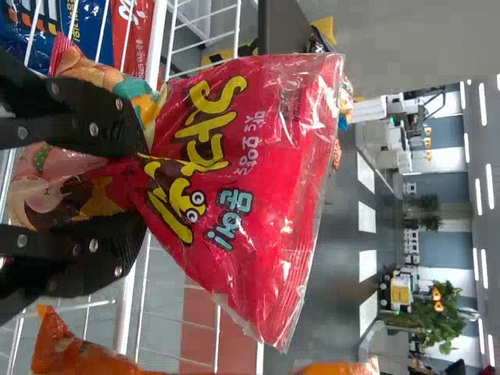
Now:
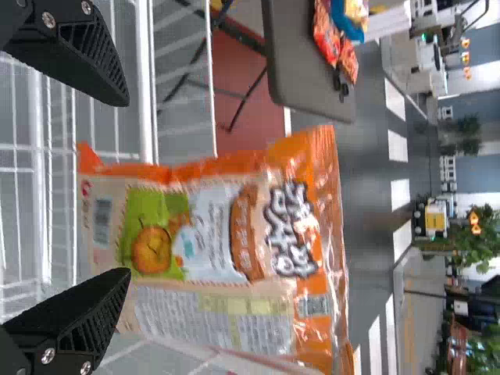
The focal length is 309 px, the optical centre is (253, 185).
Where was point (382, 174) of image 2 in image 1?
[351, 244]
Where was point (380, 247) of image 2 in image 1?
[346, 317]
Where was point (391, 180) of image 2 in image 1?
[360, 250]
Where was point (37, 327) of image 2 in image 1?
on the gripper
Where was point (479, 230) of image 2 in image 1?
[441, 308]
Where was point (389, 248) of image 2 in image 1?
[355, 319]
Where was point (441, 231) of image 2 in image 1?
[406, 306]
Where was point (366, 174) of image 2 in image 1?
[336, 244]
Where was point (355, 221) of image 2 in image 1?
[323, 292]
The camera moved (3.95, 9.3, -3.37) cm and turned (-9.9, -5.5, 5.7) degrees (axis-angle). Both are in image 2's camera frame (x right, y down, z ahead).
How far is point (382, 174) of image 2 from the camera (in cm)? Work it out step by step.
Match in image 1: (351, 244)
Lens distortion: small
With the camera's turn undone = (351, 244) rotated by (9.9, 5.5, -5.7) degrees = (386, 179)
Disparity in y = 179 − 174 = 5 px, too small to triangulate
Depth by eye ≈ 461.1 cm
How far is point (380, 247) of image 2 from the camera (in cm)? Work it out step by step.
Match in image 1: (346, 317)
Lens distortion: small
With the camera's turn undone = (346, 317) rotated by (9.9, 5.5, -5.7) degrees = (383, 250)
Disparity in x = 383 − 380 = 3 px, too small to triangulate
Depth by eye ≈ 442.4 cm
